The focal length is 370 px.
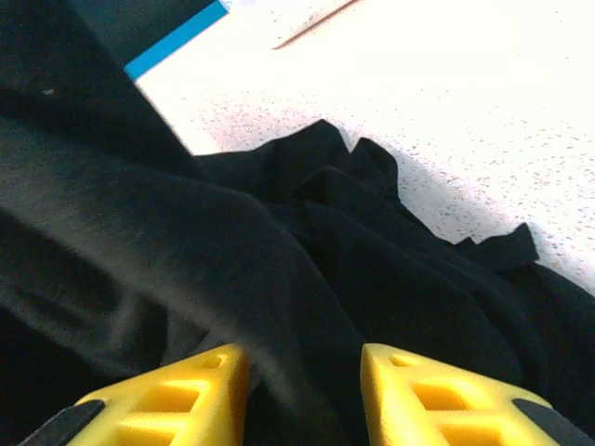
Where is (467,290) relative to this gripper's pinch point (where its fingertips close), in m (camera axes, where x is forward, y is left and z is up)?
(0.137, -0.105, -0.006)

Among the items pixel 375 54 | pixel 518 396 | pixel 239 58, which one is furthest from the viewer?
pixel 239 58

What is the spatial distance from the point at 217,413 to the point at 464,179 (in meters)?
0.326

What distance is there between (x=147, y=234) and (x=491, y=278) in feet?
0.774

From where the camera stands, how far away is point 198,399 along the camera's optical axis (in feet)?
0.215

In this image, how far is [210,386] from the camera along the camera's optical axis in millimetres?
69

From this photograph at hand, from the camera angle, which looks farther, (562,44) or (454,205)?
(562,44)

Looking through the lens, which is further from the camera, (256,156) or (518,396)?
(256,156)

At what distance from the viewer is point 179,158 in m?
0.106

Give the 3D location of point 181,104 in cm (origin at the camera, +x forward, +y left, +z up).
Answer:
(52.6, 17.0, 17.8)

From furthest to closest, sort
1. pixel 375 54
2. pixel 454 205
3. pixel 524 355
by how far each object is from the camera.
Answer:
pixel 375 54, pixel 454 205, pixel 524 355

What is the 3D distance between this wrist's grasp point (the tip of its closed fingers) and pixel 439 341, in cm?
15.0

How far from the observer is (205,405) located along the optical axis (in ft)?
0.206

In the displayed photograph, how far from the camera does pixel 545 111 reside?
1.136 ft

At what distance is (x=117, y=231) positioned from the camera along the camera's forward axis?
0.259ft

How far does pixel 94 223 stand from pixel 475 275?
0.235 m

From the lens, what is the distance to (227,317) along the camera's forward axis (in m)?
0.083

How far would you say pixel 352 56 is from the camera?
0.471 meters

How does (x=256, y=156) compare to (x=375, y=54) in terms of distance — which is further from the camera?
(x=375, y=54)

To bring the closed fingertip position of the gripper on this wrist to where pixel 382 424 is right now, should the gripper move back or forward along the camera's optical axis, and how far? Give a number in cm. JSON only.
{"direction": "back", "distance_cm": 2.1}

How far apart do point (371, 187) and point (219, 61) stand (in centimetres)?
36.3

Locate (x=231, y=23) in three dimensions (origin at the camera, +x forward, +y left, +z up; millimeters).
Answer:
(605, 112, 340)

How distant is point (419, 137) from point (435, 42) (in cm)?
15.4

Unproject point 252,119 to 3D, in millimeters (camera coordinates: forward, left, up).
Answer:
(464, 59, 137)

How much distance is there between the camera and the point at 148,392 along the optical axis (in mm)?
70

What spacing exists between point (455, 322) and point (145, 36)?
70.4cm

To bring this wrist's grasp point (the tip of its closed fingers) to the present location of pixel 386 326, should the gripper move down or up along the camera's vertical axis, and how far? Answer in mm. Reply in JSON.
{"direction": "down", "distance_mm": 26}
